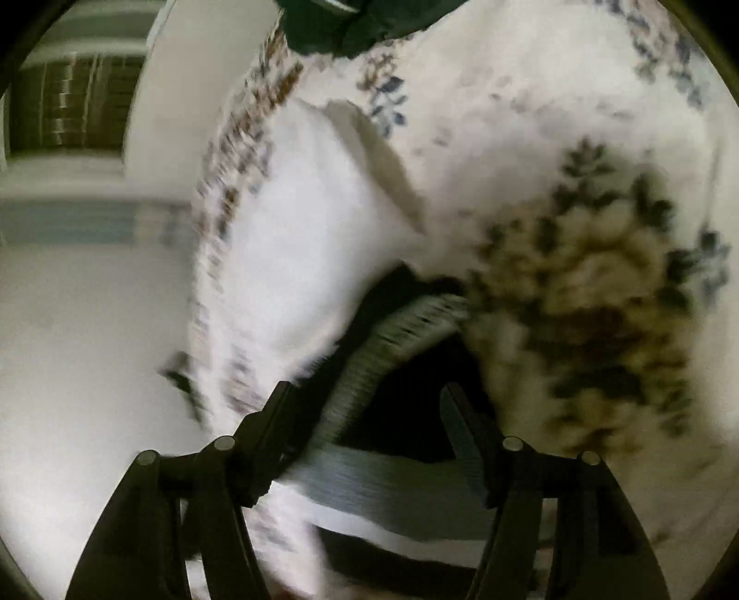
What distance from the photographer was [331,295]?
253 mm

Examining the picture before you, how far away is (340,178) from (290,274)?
119mm

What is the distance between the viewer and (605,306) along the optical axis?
130mm

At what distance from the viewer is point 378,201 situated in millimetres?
194

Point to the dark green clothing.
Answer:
(350, 23)

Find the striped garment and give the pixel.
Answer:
(369, 470)

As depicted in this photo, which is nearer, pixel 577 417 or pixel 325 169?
pixel 577 417

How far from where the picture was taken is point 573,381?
14.5cm

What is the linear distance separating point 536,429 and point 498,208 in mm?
156

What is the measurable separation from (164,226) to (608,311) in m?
2.199

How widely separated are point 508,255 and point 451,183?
0.073 m

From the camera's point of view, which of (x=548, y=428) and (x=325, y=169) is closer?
(x=548, y=428)

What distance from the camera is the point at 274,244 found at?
11.63 inches

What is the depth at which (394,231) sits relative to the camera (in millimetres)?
201

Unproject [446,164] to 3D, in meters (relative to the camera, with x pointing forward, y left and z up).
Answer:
(0.199, -0.057, 0.121)

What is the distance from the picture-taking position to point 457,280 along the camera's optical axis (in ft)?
0.666

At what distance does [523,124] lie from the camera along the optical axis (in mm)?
151

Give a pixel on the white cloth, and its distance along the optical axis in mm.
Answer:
[295,221], 260 mm

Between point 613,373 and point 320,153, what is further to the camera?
point 320,153

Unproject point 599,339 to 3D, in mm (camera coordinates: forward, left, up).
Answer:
(134, -137, -15)
